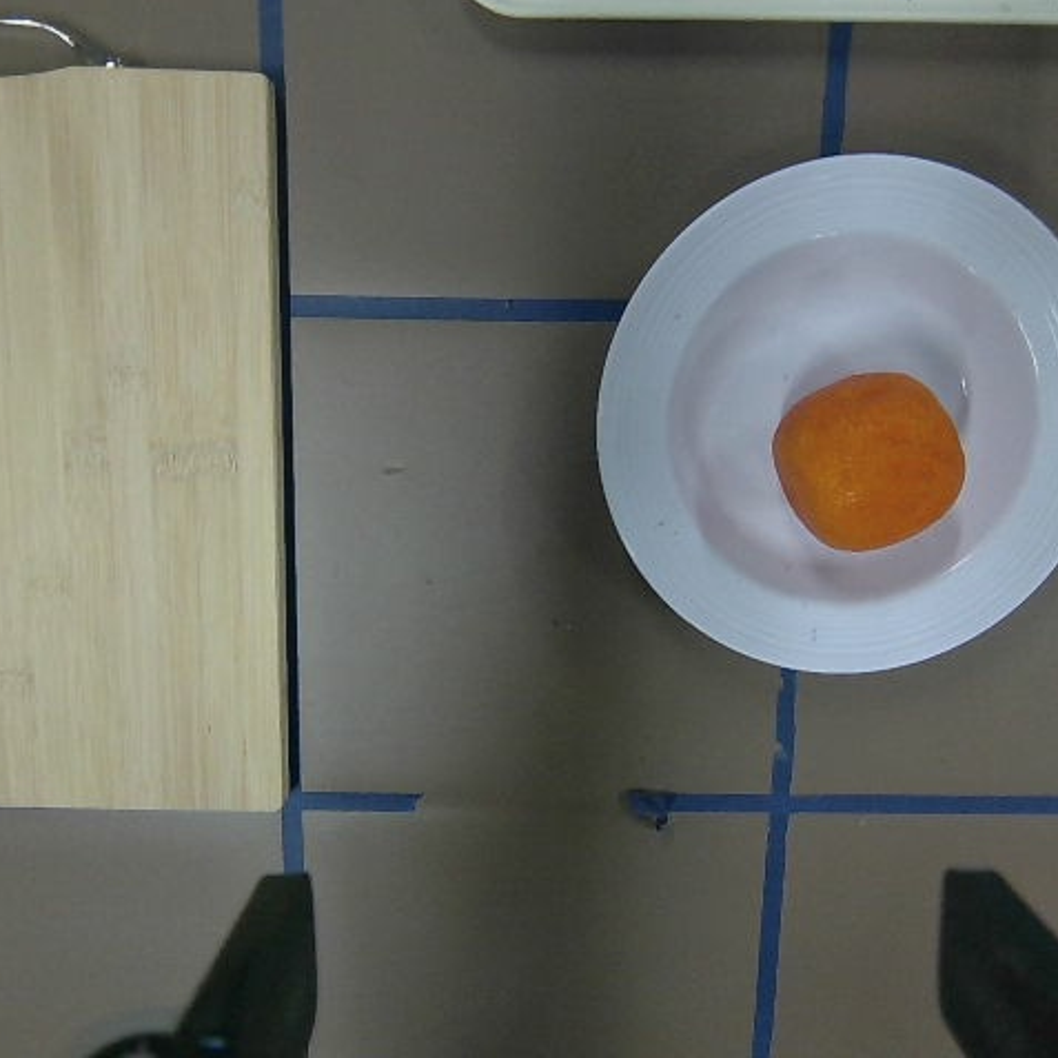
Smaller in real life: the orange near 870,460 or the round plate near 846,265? the orange
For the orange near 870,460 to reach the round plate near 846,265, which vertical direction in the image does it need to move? up
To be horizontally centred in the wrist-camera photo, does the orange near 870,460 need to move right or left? left
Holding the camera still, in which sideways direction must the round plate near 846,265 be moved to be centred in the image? left
